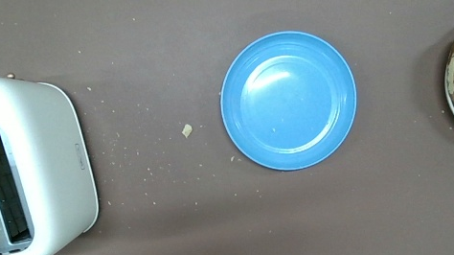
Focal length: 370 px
Q: Where should a robot be, left or right of the toaster, to push it away from the side edge of the picture it's nearest?
A: left
Q: If you swept your gaze across the photo from one side edge to the other, which edge, left or right, should you start from to reach the toaster as late as possible?
A: right
